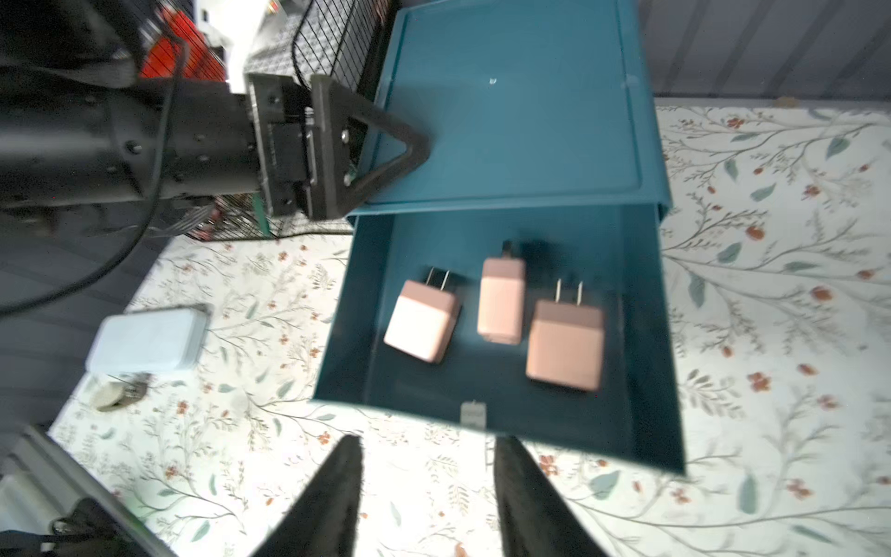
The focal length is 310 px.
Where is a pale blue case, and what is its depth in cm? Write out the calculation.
Position in the image: (149, 340)
Endpoints: (144, 311), (150, 373)
Size in the image = √((150 − 144)² + (373 − 311)²) = 62 px
True size ≈ 10.5 cm
Depth = focal length × true size ÷ size in the image = 310 × 10.5 ÷ 62 = 52.5 cm
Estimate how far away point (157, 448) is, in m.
0.450
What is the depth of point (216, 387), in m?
0.462
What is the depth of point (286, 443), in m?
0.399
